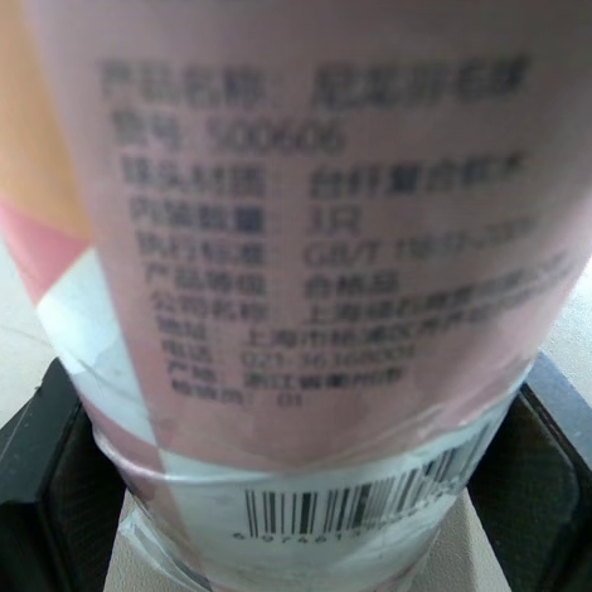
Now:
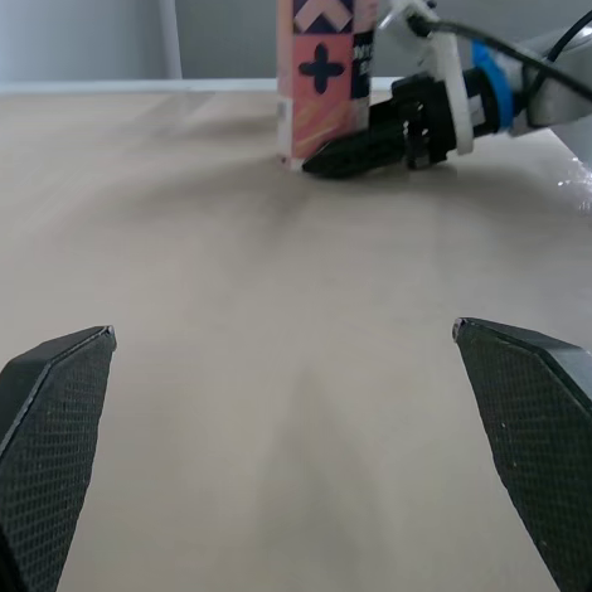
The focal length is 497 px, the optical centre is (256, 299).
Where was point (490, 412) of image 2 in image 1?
on the gripper
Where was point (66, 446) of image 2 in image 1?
on the gripper
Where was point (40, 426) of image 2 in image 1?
on the gripper
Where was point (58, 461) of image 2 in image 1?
on the gripper
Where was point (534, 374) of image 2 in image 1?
on the gripper
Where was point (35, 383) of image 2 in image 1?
on the gripper
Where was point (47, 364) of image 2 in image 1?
on the gripper
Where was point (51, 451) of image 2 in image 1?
on the gripper
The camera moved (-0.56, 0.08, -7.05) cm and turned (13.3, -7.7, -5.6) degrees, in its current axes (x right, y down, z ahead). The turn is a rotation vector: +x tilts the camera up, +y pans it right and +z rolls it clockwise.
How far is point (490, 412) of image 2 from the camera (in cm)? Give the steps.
In image 1: it moves with the camera, so can't triangulate
Depth ≈ 8.9 cm
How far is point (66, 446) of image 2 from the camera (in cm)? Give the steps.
In image 1: it moves with the camera, so can't triangulate
Depth ≈ 7.5 cm
